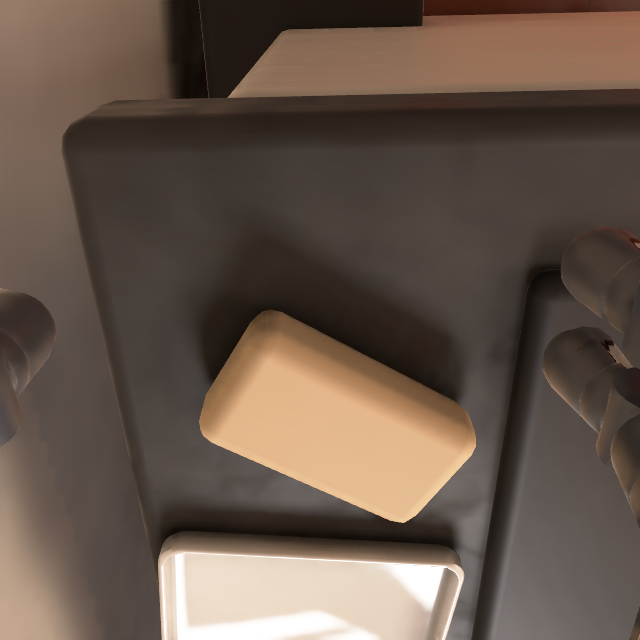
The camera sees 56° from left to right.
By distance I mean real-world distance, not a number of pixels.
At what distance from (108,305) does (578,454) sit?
0.18 m

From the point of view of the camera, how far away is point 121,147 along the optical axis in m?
0.18

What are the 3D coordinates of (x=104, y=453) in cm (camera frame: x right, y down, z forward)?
(-15.8, 9.8, 44.1)

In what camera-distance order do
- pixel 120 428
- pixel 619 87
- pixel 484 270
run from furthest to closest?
pixel 120 428, pixel 619 87, pixel 484 270

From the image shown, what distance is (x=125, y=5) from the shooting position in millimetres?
516

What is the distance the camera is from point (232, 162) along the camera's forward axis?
0.18 metres

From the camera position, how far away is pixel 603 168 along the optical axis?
185 mm

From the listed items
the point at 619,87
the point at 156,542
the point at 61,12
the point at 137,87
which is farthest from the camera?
the point at 137,87

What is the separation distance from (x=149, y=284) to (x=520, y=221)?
124 millimetres

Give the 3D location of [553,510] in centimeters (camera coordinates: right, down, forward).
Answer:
(9.2, 7.5, 23.8)

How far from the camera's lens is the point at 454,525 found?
258 mm

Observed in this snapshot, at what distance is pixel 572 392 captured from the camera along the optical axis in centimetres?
12.3

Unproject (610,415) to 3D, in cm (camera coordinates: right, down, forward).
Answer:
(5.4, 1.8, 11.2)

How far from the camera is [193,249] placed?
0.20 metres

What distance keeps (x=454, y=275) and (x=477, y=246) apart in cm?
1.2

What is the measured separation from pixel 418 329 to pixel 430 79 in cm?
10.8

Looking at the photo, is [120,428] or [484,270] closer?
[484,270]

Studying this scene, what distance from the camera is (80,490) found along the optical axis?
39.6cm

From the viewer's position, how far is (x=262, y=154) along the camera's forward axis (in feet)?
0.60

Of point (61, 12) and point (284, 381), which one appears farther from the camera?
point (61, 12)

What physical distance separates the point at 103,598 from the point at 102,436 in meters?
0.12

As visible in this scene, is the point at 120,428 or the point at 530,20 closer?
the point at 120,428

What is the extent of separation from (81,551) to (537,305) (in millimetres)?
341
